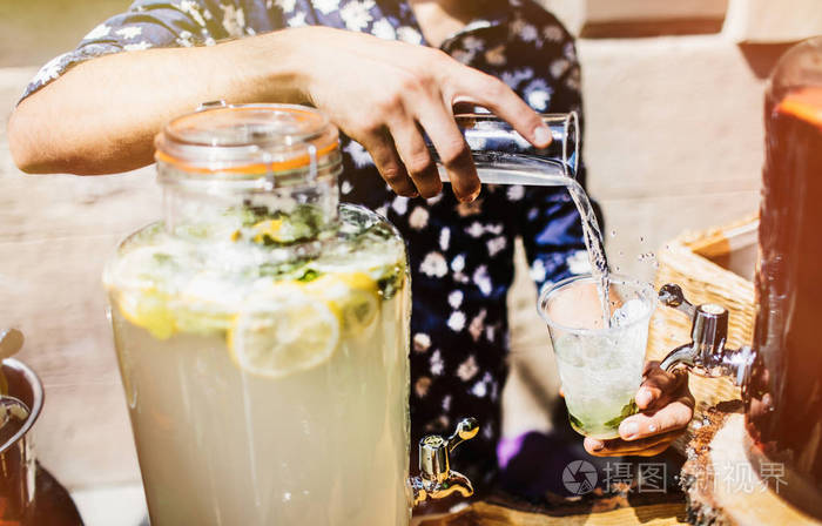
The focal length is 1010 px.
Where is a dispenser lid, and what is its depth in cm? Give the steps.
Pixel: (249, 140)
Edge pixels: (155, 145), (336, 137)
Apparent size = √((336 - 155)² + (145 - 137)²) = 181 px
Actual size ≈ 11.0 cm
Distance from the camera = focal length × actual size / apparent size = 1010 × 11.0 / 181 = 61.4 cm
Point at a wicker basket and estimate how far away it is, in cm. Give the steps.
Pixel: (706, 287)
Edge pixels: (682, 451), (718, 228)
Apparent size = √((718 - 682)² + (451 - 228)²) = 226 px
Actual size ≈ 24.9 cm
Distance from the camera = focal length × actual size / apparent size = 1010 × 24.9 / 226 = 111.3 cm
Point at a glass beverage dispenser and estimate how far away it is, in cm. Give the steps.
Pixel: (280, 325)
Edge pixels: (248, 523), (315, 110)
Apparent size = √((315 - 248)² + (523 - 110)²) = 418 px
Actual size ≈ 26.1 cm
Distance from the camera = focal length × actual size / apparent size = 1010 × 26.1 / 418 = 63.1 cm
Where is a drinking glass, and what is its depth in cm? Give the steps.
Pixel: (598, 348)
Edge pixels: (595, 277), (601, 438)
Apparent size = √((601 - 595)² + (438 - 277)²) = 161 px
Actual size ≈ 12.4 cm
Distance from the camera = focal length × actual size / apparent size = 1010 × 12.4 / 161 = 77.8 cm
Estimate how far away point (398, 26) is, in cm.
101.4
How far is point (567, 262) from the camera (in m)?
1.098
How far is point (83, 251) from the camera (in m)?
1.133
